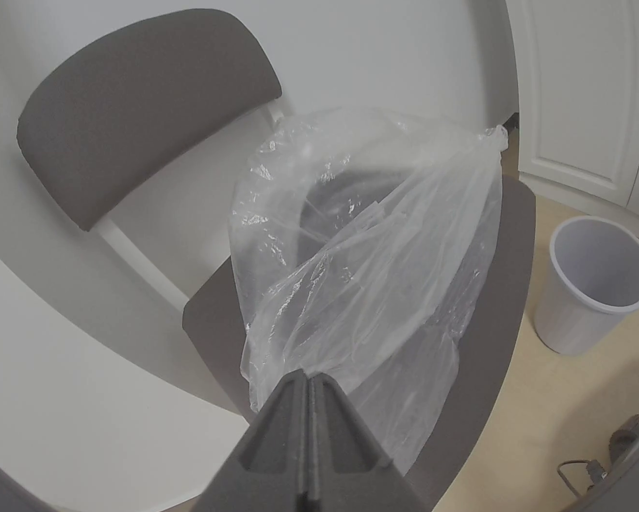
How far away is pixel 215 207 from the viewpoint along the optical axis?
462 millimetres

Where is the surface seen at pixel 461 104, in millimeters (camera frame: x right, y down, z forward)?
(518, -537, 744)

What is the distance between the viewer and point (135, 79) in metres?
0.22

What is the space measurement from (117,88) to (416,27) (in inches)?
29.28

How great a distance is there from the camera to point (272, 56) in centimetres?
39.2

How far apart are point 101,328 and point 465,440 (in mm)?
331

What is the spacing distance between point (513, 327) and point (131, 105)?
458 millimetres

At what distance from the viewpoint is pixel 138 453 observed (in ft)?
0.91

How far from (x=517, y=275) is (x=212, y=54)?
46.3 cm

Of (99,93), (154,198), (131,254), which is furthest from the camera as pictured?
(154,198)

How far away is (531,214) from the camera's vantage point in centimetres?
23.1

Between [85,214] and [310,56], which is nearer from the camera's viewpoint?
[85,214]

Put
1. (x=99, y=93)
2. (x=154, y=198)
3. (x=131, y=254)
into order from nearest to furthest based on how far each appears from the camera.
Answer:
1. (x=99, y=93)
2. (x=131, y=254)
3. (x=154, y=198)

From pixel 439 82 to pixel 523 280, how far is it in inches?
29.76

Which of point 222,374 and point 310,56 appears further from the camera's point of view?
point 310,56

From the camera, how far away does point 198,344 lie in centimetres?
29.0

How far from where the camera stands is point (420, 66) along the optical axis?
0.58 meters

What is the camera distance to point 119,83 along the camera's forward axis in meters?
0.21

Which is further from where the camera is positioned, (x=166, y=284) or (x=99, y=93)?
(x=166, y=284)

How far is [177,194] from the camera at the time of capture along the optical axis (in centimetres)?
41.0

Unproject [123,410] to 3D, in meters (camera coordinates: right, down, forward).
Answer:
(-0.243, 0.198, 0.232)

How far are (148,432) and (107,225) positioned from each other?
0.30 m

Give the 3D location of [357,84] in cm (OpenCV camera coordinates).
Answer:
(9.5, -40.2, 51.4)
